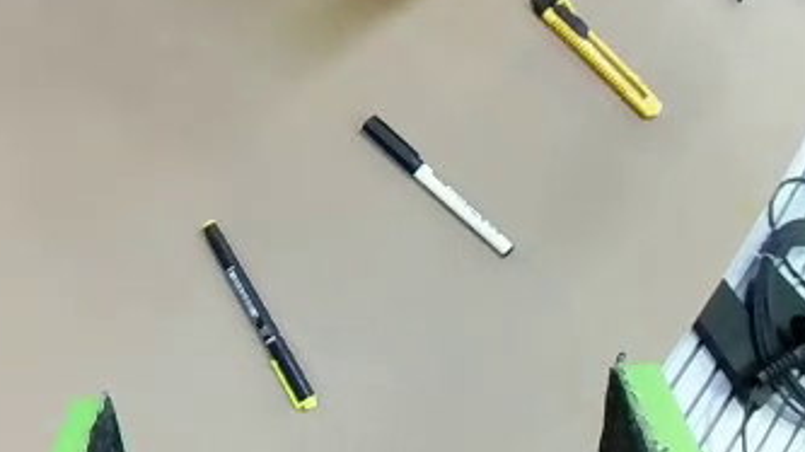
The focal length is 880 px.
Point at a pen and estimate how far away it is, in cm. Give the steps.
Pixel: (262, 315)
Edge pixels: (205, 225), (311, 410)
Size in pixels = sqrt((311 - 205)^2 + (410 - 225)^2) = 213 px
True size ≈ 13.4 cm
Distance = focal length * true size / size in pixels = 880 * 13.4 / 213 = 55.4 cm
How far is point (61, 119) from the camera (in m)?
0.57
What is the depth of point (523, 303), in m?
0.59
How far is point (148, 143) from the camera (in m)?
0.58
